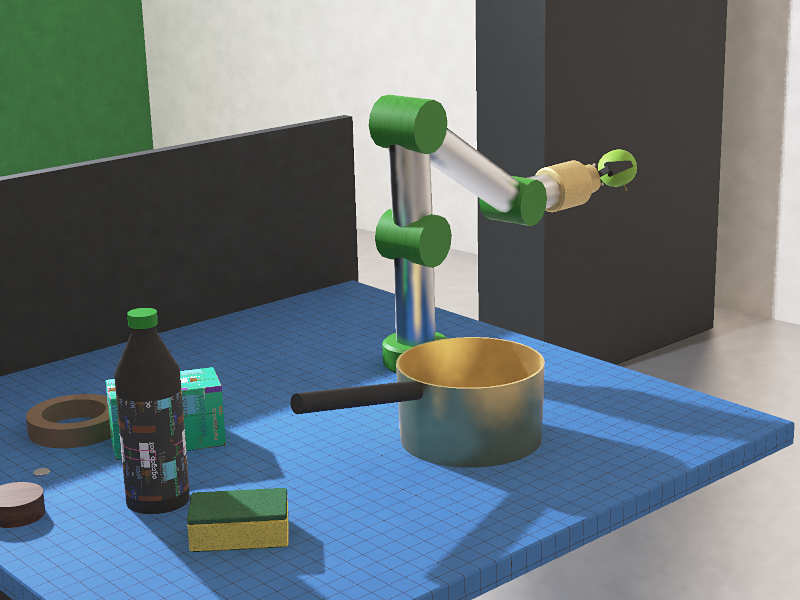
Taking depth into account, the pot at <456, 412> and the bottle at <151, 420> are 0.3 m apart.
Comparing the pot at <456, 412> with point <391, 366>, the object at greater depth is point <391, 366>.
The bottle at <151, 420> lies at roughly 1.5 m from the camera.
